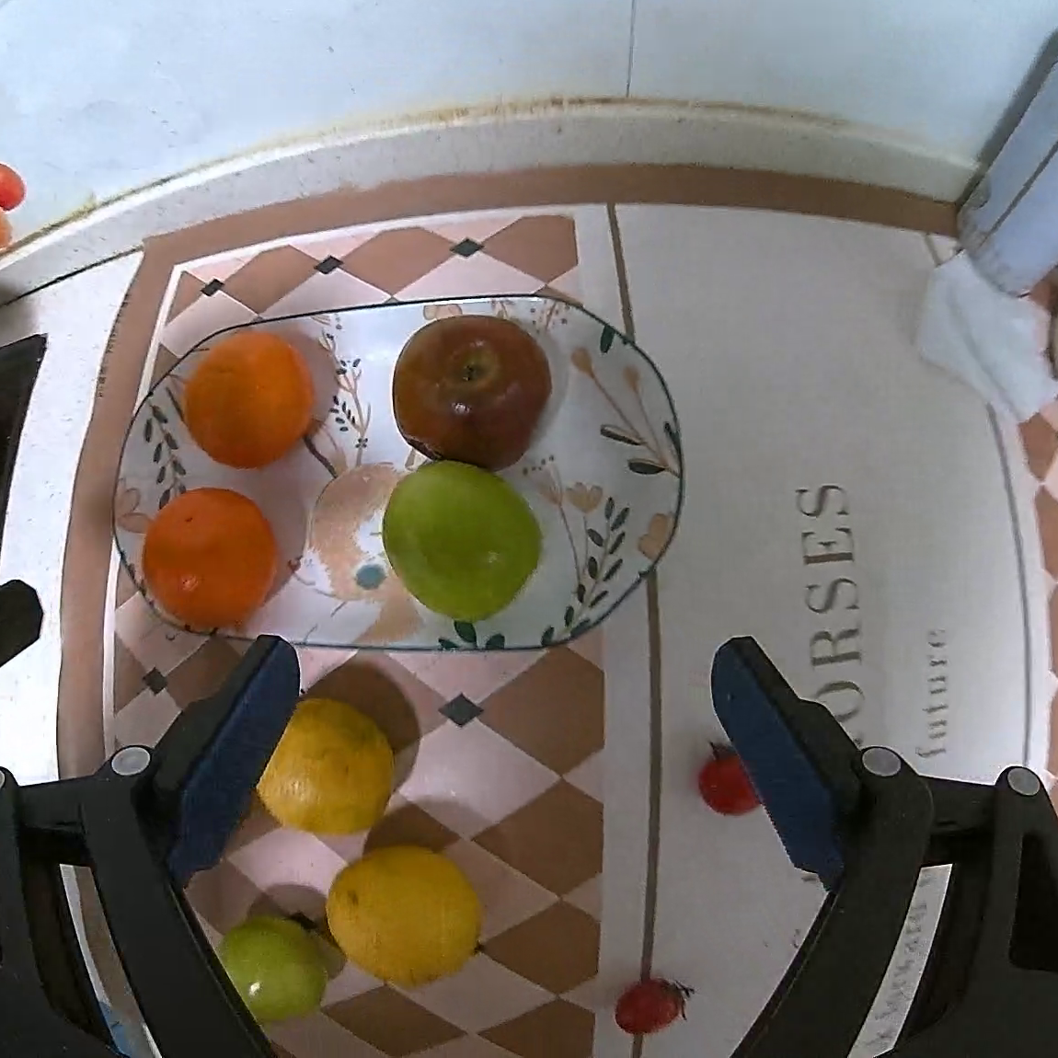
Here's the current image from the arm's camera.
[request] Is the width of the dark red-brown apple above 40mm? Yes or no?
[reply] yes
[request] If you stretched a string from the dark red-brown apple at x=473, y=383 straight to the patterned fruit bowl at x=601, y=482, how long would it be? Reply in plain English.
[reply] Between the dark red-brown apple at x=473, y=383 and the patterned fruit bowl at x=601, y=482, the distance is 75mm.
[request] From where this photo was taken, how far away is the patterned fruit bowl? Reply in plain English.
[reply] The patterned fruit bowl has a depth from the camera of 243mm.
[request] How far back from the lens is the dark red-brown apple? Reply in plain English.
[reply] The dark red-brown apple is at a depth of 203mm.
